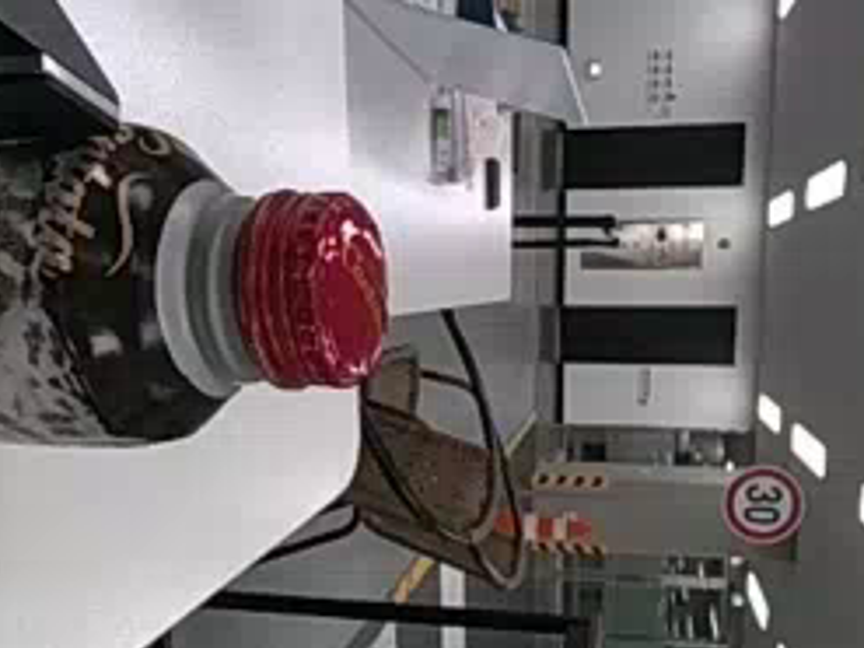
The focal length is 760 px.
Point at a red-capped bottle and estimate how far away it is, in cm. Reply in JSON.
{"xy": [89, 288], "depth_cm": 12.7}
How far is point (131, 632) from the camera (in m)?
0.290
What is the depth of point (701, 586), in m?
9.622
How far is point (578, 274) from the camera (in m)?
8.843
